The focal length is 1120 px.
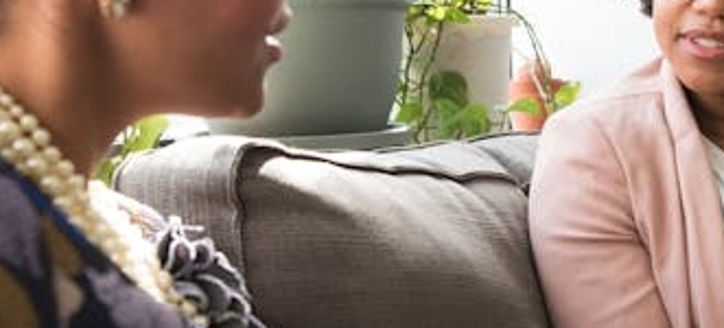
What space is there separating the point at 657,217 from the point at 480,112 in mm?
470

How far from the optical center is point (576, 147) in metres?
1.13

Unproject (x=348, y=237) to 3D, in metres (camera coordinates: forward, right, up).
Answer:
(0.92, -0.01, -0.06)

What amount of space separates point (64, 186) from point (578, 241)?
63cm

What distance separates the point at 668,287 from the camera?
3.47 ft

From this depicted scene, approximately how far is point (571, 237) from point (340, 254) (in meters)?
0.28

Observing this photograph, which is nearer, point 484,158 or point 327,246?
point 327,246

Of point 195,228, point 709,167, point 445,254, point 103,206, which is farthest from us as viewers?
point 709,167

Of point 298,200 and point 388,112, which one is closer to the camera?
point 298,200

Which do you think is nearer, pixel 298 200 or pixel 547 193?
pixel 298 200

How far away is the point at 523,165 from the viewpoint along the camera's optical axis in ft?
4.16

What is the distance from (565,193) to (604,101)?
151 millimetres

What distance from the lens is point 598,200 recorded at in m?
1.09

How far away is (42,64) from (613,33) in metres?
1.75

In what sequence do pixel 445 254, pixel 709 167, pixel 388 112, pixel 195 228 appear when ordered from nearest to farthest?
pixel 195 228
pixel 445 254
pixel 709 167
pixel 388 112

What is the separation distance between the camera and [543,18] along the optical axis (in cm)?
227

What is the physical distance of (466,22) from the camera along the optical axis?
1.58 m

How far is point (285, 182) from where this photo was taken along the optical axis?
0.92m

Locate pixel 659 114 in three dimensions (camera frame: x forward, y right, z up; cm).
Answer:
(117, 32, 5)

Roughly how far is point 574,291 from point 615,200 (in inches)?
4.1

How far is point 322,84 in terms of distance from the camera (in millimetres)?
1324

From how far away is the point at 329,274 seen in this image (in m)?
0.90

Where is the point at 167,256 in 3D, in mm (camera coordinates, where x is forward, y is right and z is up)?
(675, -113, -54)
